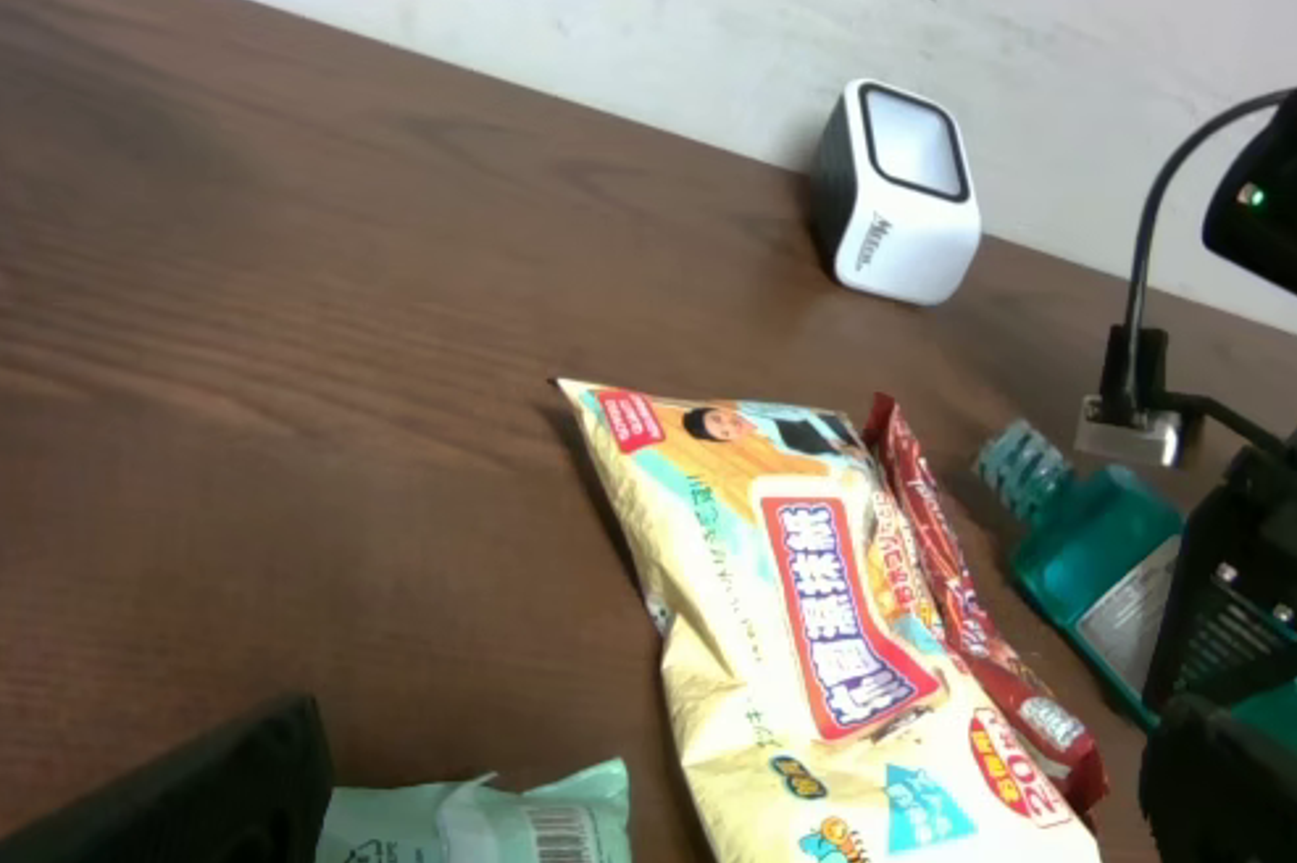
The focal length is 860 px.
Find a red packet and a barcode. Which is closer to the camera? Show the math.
Red packet: at (1051, 730), depth ≈ 27.9 cm
Barcode: at (564, 843), depth ≈ 20.4 cm
Depths: 20.4 < 27.9
Answer: barcode
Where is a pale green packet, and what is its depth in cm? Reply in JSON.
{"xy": [430, 848], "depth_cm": 19.0}
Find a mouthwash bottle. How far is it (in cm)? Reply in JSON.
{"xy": [1103, 540], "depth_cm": 34.3}
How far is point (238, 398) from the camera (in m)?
0.29
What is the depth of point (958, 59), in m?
0.57
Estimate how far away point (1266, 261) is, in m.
0.31
